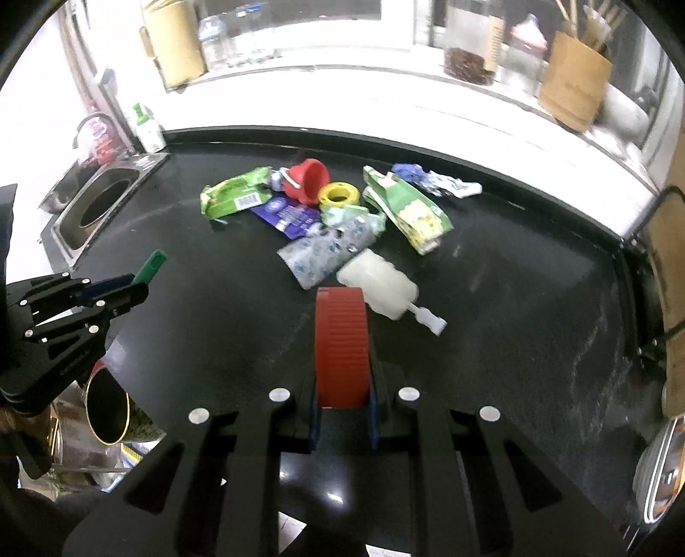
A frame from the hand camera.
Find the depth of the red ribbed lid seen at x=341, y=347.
approx. 9.5 centimetres
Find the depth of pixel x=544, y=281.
approx. 29.3 centimetres
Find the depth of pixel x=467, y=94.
approx. 27.2 centimetres
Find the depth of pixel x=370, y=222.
approx. 32.1 centimetres
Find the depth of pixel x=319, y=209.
approx. 36.8 centimetres
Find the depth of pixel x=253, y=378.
approx. 25.3 centimetres
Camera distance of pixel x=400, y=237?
approx. 33.7 centimetres
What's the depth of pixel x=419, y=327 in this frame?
approx. 27.4 centimetres
